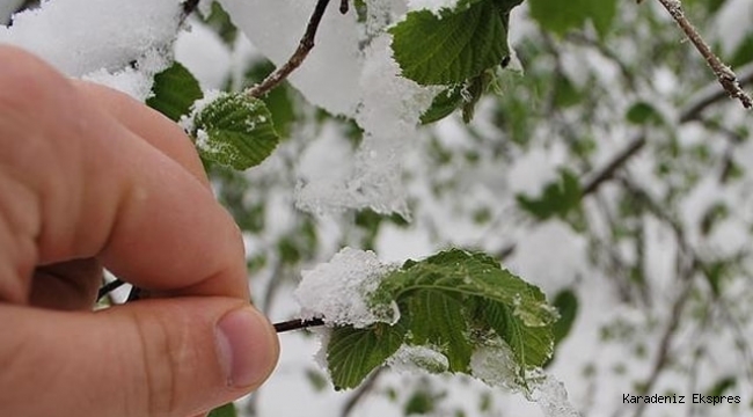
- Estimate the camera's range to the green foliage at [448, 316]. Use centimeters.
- Maybe 34.2 cm.
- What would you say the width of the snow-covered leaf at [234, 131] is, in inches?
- 0.8 in
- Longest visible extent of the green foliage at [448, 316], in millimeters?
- It comes to about 47 mm.
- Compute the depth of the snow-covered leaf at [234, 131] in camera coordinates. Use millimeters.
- Roughly 369 mm.
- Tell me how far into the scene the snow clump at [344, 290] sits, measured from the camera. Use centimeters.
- It's 33.9 cm away.
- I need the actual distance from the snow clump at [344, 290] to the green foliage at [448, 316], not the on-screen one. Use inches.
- It comes to 0.9 in.
